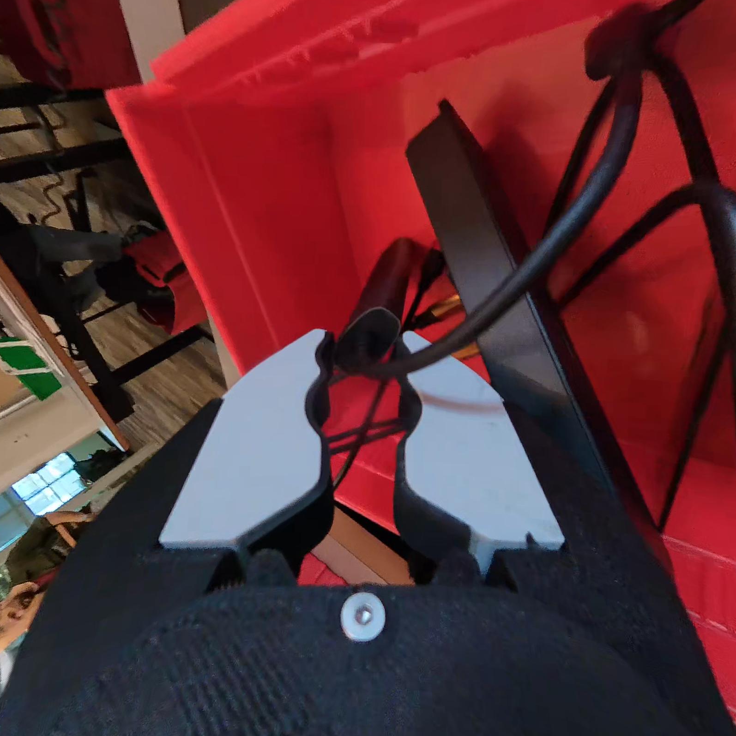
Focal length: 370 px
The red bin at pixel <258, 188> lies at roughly 7.2 inches from the camera.
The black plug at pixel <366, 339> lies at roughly 5.2 inches from the camera.
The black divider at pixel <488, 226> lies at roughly 4.5 inches from the camera.
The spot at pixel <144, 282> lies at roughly 64.7 inches from the camera.
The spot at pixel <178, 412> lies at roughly 145.1 inches from the camera.
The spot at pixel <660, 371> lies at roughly 6.8 inches from the camera.
